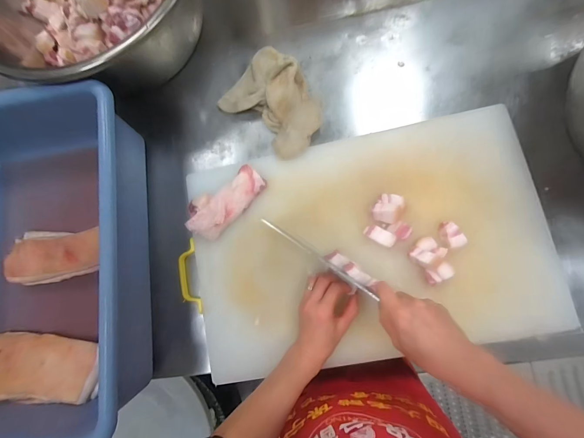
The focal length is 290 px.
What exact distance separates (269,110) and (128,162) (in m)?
0.249

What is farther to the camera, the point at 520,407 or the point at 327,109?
the point at 327,109

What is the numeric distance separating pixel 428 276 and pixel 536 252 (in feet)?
0.567

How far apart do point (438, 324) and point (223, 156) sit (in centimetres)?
42.5

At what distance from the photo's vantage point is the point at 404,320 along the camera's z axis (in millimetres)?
318

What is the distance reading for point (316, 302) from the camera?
1.278 feet

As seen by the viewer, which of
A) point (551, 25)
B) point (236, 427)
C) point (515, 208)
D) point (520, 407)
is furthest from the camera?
point (551, 25)

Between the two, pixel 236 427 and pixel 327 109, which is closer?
pixel 236 427

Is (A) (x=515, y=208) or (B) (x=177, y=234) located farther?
(B) (x=177, y=234)

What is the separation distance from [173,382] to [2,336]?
51.2 centimetres

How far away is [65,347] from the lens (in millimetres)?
472

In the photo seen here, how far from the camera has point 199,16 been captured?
52.6 centimetres

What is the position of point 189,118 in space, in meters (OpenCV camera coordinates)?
(-0.197, -0.193, 0.548)

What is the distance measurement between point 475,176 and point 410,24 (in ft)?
1.000

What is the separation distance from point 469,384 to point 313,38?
59.0 centimetres

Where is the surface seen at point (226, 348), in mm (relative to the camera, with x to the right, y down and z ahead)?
(-105, 205, 455)

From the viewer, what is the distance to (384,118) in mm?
505

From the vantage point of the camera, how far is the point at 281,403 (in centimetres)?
34.1

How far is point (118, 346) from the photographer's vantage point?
361 millimetres

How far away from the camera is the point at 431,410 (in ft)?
1.393

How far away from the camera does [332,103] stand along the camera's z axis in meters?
0.514

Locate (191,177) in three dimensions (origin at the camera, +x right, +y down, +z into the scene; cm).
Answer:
(-18.1, -7.5, 51.7)

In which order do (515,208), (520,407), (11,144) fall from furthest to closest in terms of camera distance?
1. (11,144)
2. (515,208)
3. (520,407)
